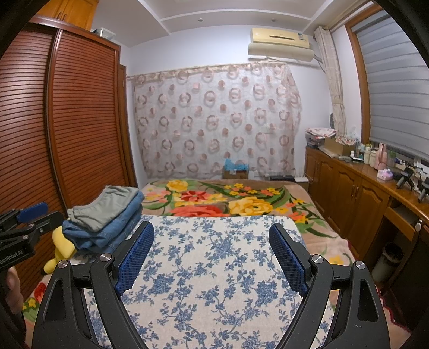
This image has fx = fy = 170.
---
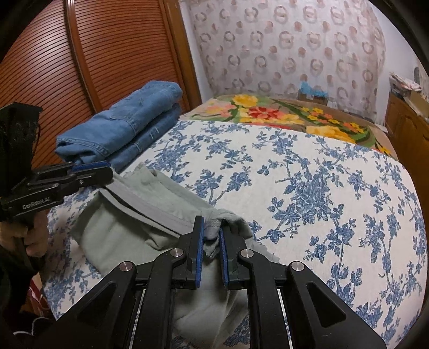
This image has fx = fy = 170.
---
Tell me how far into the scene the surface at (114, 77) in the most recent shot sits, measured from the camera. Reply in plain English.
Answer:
The z-distance from the camera to the surface at (114, 77) in the most recent shot is 0.65 meters.
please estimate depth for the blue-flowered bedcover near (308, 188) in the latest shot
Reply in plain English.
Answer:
The photo places the blue-flowered bedcover near (308, 188) in the latest shot at a depth of 0.17 meters.
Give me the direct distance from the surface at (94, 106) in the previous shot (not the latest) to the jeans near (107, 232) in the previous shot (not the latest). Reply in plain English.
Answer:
In the real scene, the surface at (94, 106) in the previous shot (not the latest) and the jeans near (107, 232) in the previous shot (not the latest) are separated by 1.00 meters, point to point.
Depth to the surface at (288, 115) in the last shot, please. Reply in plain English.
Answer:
In camera coordinates, the surface at (288, 115) in the last shot has a depth of 0.90 meters.
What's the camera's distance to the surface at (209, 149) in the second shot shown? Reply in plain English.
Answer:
Along the camera's viewing axis, the surface at (209, 149) in the second shot shown is 0.27 meters out.
